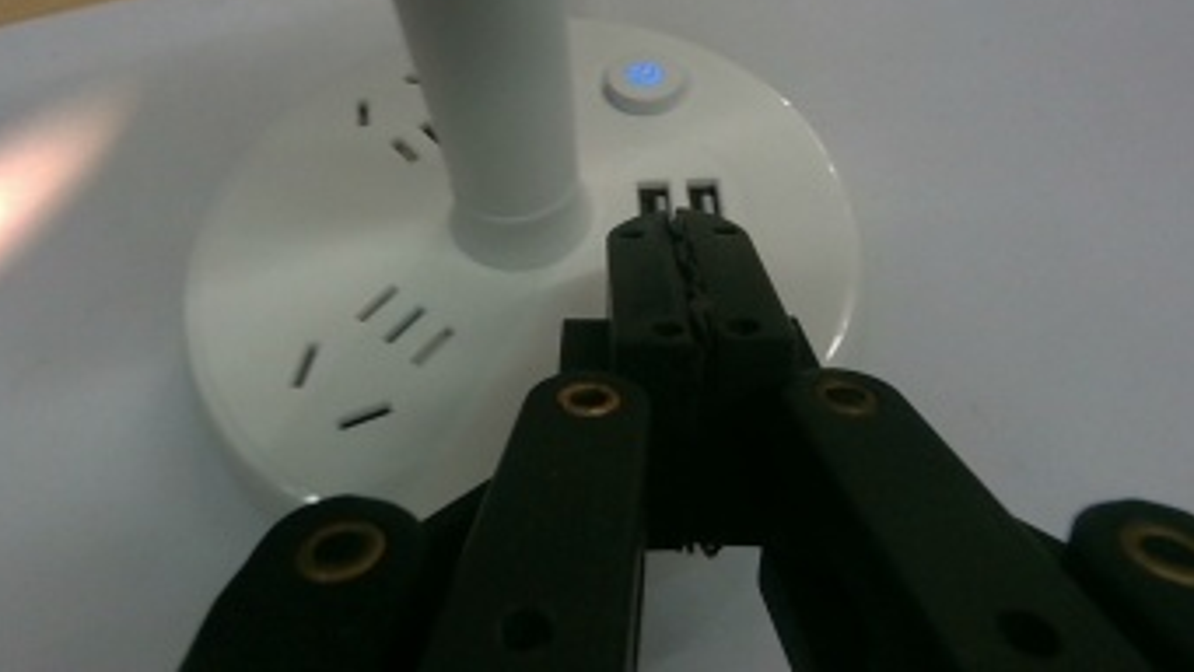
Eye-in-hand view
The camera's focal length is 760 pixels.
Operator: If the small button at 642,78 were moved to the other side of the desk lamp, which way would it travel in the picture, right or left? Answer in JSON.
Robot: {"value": "left"}
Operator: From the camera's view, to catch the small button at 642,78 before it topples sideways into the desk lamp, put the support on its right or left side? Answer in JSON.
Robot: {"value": "left"}
